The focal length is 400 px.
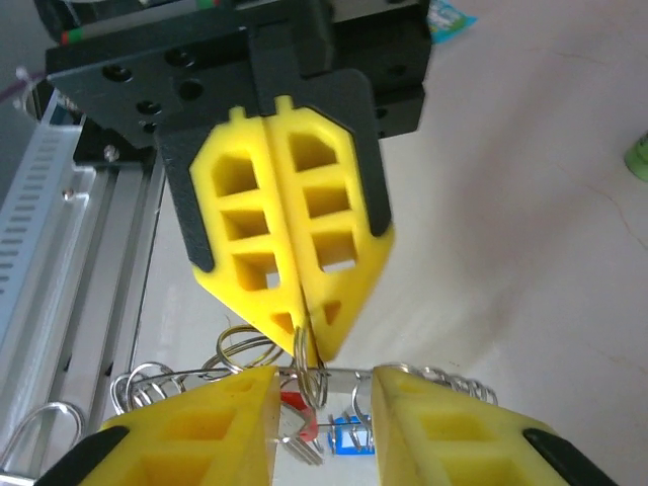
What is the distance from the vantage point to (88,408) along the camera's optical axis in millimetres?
260

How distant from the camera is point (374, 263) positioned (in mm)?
98

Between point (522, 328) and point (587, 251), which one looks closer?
point (522, 328)

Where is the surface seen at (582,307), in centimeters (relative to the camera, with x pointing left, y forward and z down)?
(-20.5, 30.9, 5.0)

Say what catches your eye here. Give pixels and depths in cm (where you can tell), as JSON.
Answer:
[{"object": "blue tag", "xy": [349, 441], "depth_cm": 25.3}, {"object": "red tag", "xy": [294, 415]}]

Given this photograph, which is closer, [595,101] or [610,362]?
[610,362]

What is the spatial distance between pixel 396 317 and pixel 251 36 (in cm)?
24.2

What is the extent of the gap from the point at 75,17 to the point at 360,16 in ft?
0.943

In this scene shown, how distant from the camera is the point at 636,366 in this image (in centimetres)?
28.8

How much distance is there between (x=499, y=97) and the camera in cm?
42.8

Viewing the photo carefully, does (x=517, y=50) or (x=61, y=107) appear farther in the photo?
(x=517, y=50)

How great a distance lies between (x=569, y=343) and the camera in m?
0.294

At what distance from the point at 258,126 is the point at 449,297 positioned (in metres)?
0.253

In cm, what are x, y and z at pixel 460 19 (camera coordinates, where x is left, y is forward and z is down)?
(-16.5, 47.1, -26.7)

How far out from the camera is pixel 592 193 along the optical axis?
0.367 m

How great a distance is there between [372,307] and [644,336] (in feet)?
0.683

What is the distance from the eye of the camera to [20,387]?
0.864ft

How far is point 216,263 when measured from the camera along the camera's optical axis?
99 mm
